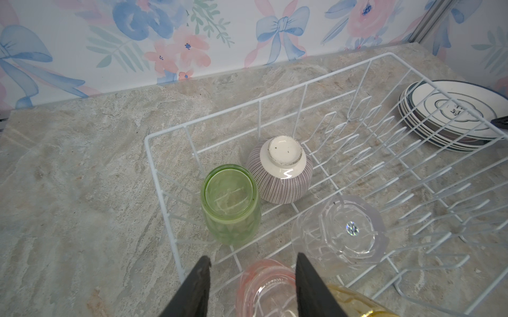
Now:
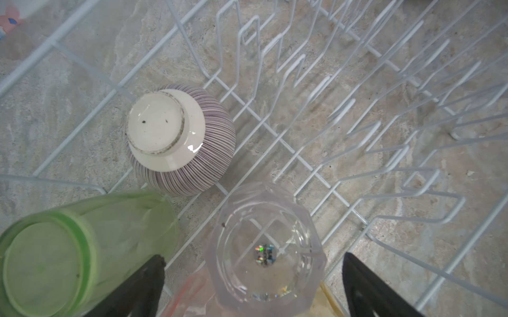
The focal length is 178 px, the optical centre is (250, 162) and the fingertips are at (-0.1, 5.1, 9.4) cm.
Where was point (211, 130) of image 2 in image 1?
[308, 166]
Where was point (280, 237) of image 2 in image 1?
[361, 222]
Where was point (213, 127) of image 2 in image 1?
[308, 165]
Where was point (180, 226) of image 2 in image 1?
[258, 224]
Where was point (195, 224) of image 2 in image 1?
[264, 229]
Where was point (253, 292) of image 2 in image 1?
[346, 245]
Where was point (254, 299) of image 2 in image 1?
[346, 249]
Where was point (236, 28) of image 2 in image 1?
[316, 123]
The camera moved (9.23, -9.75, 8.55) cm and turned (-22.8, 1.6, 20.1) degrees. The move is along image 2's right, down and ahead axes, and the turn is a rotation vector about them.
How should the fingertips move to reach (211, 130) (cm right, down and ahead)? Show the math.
In image 1: (308, 166)
Lens distortion: small
With the camera's turn undone = (308, 166) rotated by (22.8, -1.6, -20.1) degrees = (292, 72)
Shift in x = 292 − 211 = 81 px
Pixels from centre = 292 − 250 = 42 px
Depth = (focal length × move right − pixels from centre × move ahead) / shift = (178 × 9.23 − 42 × 8.55) / 81 = (1642.94 − 359.1) / 81 = 1283.84 / 81 = 15.8 cm
Right of the camera ≈ -3.4 cm
Down from the camera ≈ -2.6 cm
Offset = (right, down, depth) − fingertips = (-3.4, -2.6, 15.8) − (-0.1, 5.1, 9.4) = (-3.3, -7.7, 6.4) cm
Would the fingertips close on that exact spot? no
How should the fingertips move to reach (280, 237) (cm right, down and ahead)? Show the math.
In image 1: (361, 222)
Lens distortion: small
With the camera's turn undone = (361, 222) rotated by (22.8, -1.6, -20.1) degrees = (354, 111)
Shift in y = 111 − 237 = -126 px
Pixels from centre = 111 − 162 = -51 px
Depth = (focal length × move down − pixels from centre × move ahead) / shift = (178 × (-9.75) − (-51) × 8.55) / (-126) = (-1735.5 − (-436.05)) / (-126) = -1299.45 / (-126) = 10.3 cm
Right of the camera ≈ 1.7 cm
Down from the camera ≈ 4.0 cm
Offset = (right, down, depth) − fingertips = (1.7, 4.0, 10.3) − (-0.1, 5.1, 9.4) = (1.8, -1.1, 0.9) cm
Would the fingertips close on that exact spot? maybe
